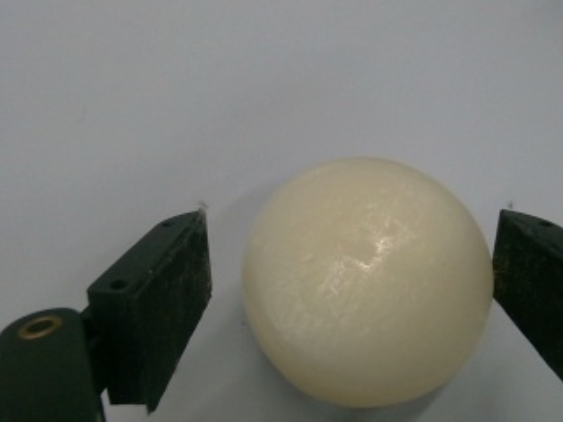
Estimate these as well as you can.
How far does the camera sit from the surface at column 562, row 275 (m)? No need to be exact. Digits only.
0.07
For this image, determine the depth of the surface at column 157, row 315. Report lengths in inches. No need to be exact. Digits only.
3
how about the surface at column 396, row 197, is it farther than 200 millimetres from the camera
Nope.
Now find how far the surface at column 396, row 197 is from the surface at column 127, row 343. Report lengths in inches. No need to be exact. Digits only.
3
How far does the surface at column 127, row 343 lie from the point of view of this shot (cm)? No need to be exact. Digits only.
7
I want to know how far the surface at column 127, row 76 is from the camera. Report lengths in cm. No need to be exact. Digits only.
18
